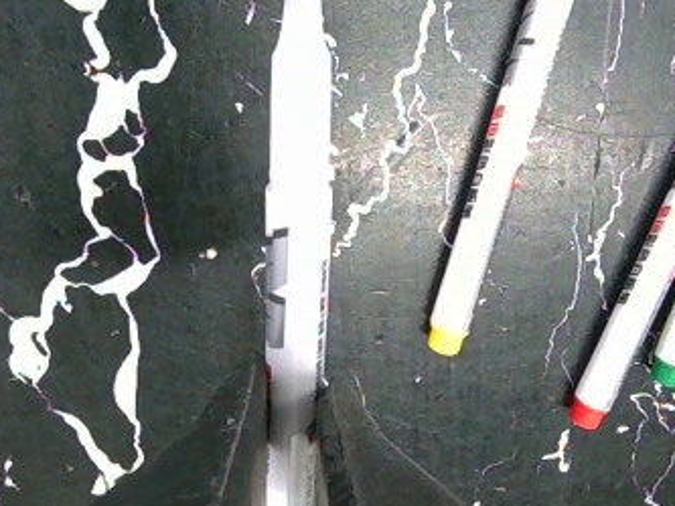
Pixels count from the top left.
Prompt: Can you tell me whether the point at (175,110) or the point at (568,504) is closer to the camera?
Response: the point at (175,110)

Prompt: Could you estimate how far the point at (643,134) is from the camera, in centimetres? Roughly is fine.
Response: 21 cm

Prompt: Give me the range from the camera to the point at (590,254). Measure in centimetres. Roughly is fine.
Response: 22 cm

Prompt: Using depth, how far is the point at (175,110) from the point at (568,179), in centimetres? Roughly is fine.
Response: 10 cm

Prompt: For this image, determine the depth of the point at (394,126). Measure in centimetres. Roughly is fine.
Response: 20 cm

Prompt: So how far away from us is the point at (568,179) in this picture, in centimetres? Roughly is fine.
Response: 21 cm

Prompt: i need the depth for the point at (471,142)
Measure in centimetres. Roughly is fine.
Response: 20 cm

Prompt: The point at (471,142) from the point at (394,126), distance, in centimetres? Roughly is fine.
Response: 2 cm

